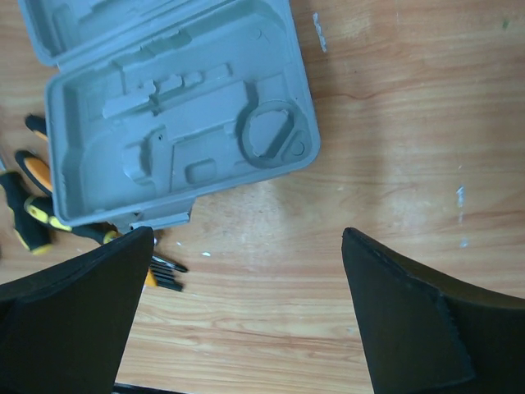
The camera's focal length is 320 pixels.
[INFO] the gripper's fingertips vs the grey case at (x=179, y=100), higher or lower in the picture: lower
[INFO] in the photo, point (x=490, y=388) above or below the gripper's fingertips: below
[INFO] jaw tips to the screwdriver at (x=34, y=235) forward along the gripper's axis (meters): 0.076
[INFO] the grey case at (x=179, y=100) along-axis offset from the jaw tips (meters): 0.112
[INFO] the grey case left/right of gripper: left
